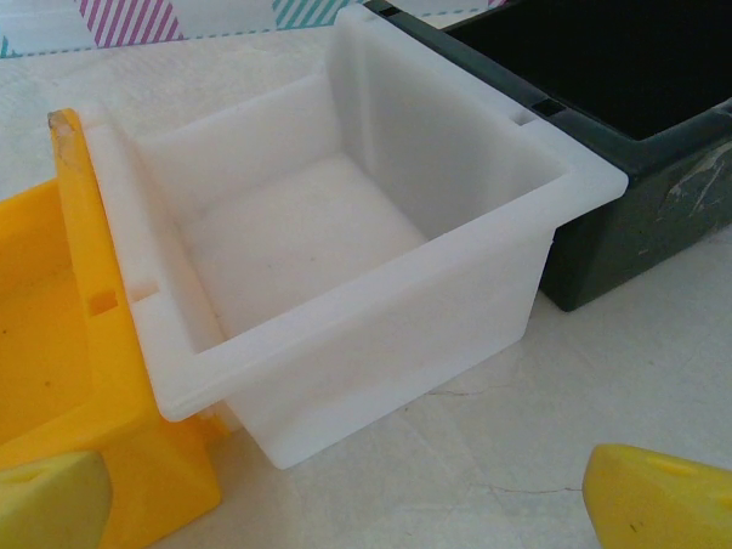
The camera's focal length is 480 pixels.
Q1. Choose left or right: where is the gripper relative to the black bin near [630, 75] in the picture?
(A) right
(B) left
A1. B

Q2. To get to the black bin near [630, 75] in this view, which way must the yellow-orange bin near [54, 381] slide, left or right?
(A) right
(B) left
A2. A

Q3. Would a 4.6 centimeters advance of the gripper leave its fingertips short of the spot where they're even with the yellow-orange bin near [54, 381]?
(A) Yes
(B) No
A3. A

Q4. Given the yellow-orange bin near [54, 381], is the white translucent bin near [332, 243] left or right of it in the image?
(A) left
(B) right
A4. B

Q5. vertically in the picture, does the white translucent bin near [332, 243] go down or up to reach the black bin near [630, 75]?
(A) down
(B) up
A5. B

